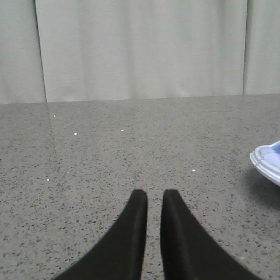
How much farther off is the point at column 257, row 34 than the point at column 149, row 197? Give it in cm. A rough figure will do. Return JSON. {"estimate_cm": 31}
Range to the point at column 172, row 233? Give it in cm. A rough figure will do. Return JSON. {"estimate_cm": 8}
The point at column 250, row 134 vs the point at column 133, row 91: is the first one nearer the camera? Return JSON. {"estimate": true}
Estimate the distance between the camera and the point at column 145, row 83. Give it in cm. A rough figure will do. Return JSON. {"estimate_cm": 65}
